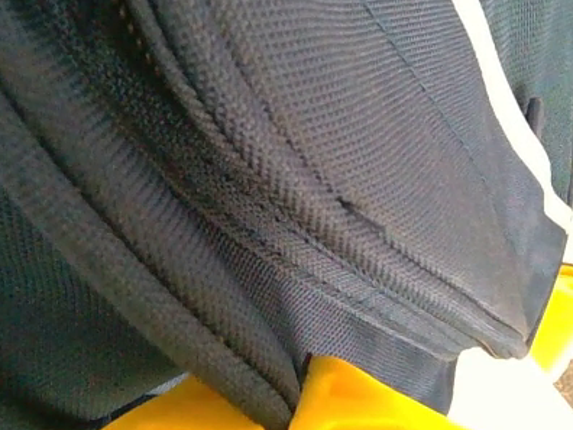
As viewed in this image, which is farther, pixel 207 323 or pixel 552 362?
pixel 552 362

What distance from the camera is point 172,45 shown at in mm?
63

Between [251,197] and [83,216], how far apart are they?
0.022 m

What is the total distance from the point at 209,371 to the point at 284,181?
2.7cm

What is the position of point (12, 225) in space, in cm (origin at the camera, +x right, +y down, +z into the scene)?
(-3.7, 0.1, 7.5)

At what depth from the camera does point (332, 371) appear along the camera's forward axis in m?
0.087

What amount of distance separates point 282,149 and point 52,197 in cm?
3.0

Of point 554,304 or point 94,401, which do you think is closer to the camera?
point 94,401

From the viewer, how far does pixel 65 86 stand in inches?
2.46

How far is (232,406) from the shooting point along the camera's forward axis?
0.076 m

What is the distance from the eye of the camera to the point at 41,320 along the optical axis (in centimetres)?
8.5

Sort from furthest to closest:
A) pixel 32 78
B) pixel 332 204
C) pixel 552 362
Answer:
pixel 552 362, pixel 332 204, pixel 32 78

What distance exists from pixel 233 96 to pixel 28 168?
0.026 m

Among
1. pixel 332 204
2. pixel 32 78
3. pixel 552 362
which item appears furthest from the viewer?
pixel 552 362

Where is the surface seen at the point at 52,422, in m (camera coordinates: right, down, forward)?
(-0.038, 0.034, 0.094)

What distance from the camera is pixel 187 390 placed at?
0.080 meters

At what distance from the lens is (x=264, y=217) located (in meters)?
0.081

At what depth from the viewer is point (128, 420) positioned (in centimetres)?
7.2

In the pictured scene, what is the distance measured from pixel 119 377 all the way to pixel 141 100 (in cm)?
4.6

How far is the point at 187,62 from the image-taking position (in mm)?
65

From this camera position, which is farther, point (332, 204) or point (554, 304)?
point (554, 304)

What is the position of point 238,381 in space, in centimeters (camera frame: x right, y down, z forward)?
(-0.6, 2.1, 7.5)
